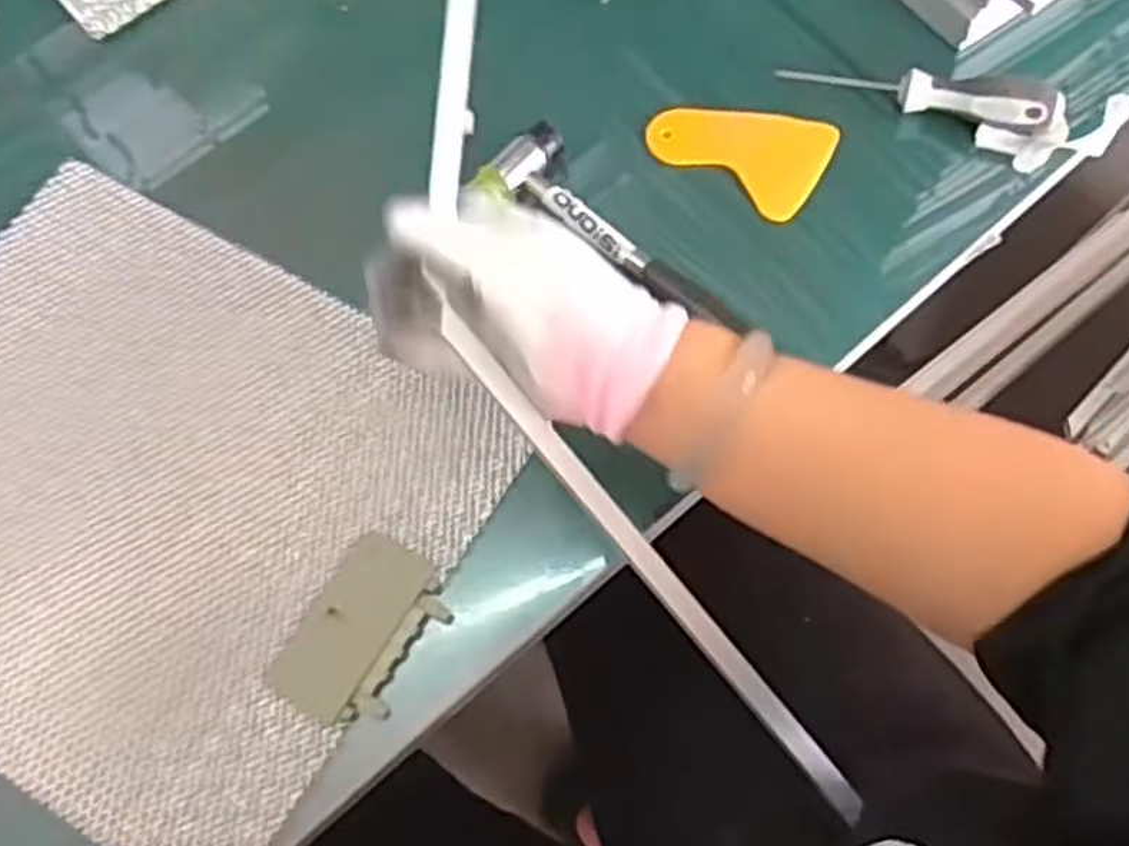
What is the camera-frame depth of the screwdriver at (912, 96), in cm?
56.0
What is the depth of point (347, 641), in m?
0.471
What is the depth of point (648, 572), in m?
0.447
